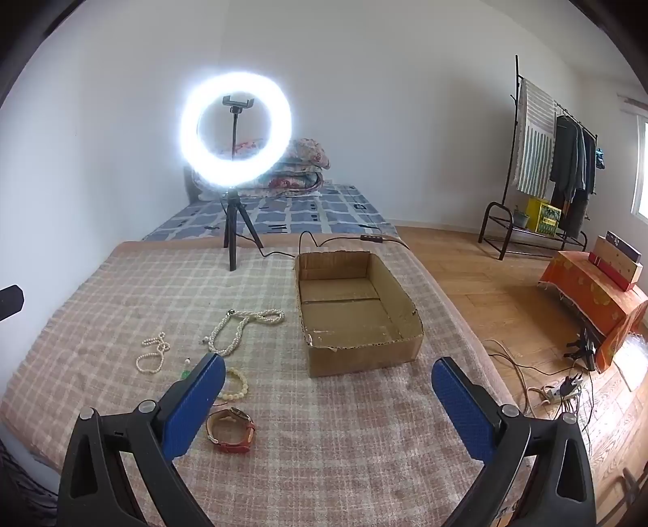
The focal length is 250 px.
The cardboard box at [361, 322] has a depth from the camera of 429 mm.
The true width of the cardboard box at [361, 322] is 192 mm.
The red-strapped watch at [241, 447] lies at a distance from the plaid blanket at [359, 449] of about 134 mm.
